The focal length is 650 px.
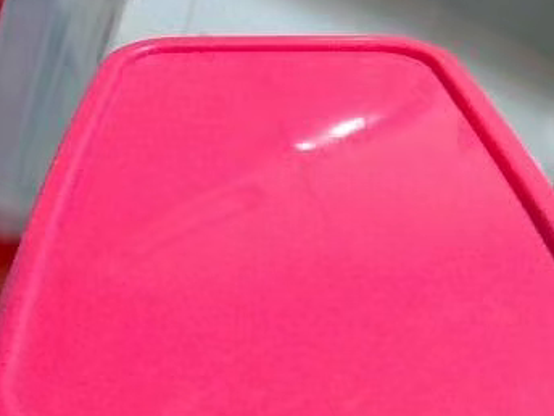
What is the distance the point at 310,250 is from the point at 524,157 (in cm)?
2.9

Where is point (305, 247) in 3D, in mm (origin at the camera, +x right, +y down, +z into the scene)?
(3, 4, 69)

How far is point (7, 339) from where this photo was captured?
5.9 cm

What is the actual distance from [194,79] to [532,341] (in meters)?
0.06

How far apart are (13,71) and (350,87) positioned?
1.097 feet

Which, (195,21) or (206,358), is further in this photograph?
(195,21)

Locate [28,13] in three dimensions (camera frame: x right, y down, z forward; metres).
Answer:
(-0.145, -0.113, 0.376)

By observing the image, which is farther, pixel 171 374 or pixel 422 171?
pixel 422 171

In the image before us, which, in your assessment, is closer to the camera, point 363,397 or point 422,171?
point 363,397

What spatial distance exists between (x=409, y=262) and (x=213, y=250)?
2.0 cm

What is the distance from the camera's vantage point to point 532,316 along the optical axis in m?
0.06

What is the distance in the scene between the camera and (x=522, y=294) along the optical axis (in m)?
0.07

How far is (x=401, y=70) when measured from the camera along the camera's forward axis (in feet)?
0.31

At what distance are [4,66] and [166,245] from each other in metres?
0.35

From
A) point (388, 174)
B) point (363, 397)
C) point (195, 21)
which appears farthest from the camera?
point (195, 21)

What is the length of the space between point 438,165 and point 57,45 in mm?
358

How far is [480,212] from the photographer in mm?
73

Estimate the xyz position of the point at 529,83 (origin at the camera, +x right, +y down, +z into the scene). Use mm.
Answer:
(306, -151, 835)

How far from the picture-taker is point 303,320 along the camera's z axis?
0.206 feet

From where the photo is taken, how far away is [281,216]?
73 mm

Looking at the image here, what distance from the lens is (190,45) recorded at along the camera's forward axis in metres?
0.10

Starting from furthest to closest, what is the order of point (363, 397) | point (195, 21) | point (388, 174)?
point (195, 21), point (388, 174), point (363, 397)

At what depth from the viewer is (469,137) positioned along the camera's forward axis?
0.08 metres
